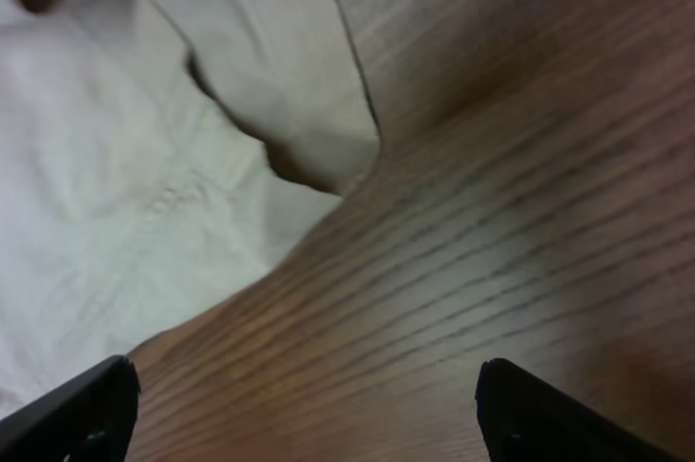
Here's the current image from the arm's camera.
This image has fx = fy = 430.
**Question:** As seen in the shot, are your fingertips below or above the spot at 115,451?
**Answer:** above

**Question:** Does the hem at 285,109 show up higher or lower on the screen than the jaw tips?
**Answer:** higher

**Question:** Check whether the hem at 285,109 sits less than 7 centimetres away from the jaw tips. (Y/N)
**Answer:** N

